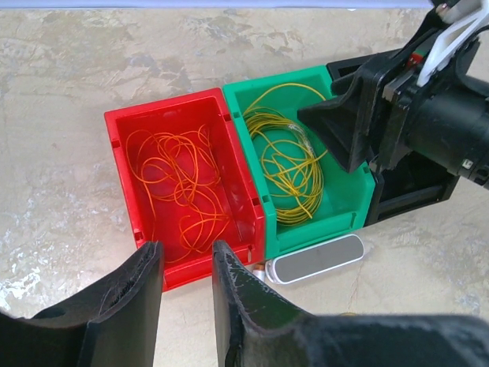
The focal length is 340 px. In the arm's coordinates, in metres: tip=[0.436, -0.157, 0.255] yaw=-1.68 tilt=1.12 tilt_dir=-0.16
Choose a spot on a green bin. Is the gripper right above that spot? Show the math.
Green bin: at (340, 217)
Where the gripper would land: (172, 272)
Gap right in the picture ≈ 0.178 m
Gap up in the picture ≈ 0.059 m
Picture right, in the arm's axes = (cos(yaw), sin(yaw)) = (cos(-1.68), sin(-1.68)) = (-0.109, -0.994)
Picture up, in the arm's axes = (-sin(yaw), cos(yaw)) = (0.994, -0.109)
Move = gap right * picture right + gap up * picture up = 0.178 * (-0.109, -0.994) + 0.059 * (0.994, -0.109) = (0.039, -0.183) m
Goal = tip + move = (0.436, -0.157) + (0.039, -0.183) = (0.475, -0.340) m
Length of the move = sqrt(0.039^2 + (-0.183)^2) = 0.187 m
Lined up (within 0.02 m)? 0.187 >= 0.02, so no
